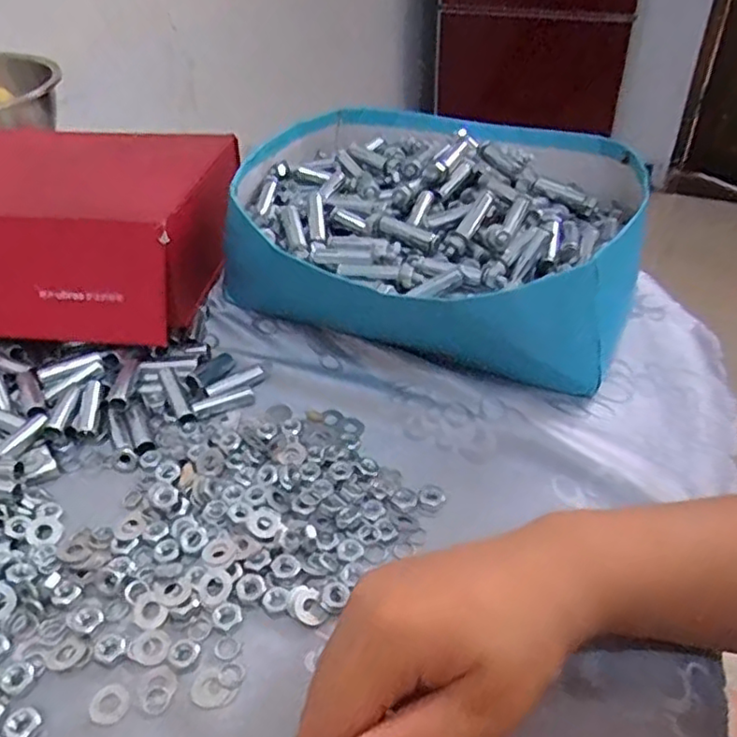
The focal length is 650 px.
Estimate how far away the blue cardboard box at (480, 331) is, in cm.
49.4
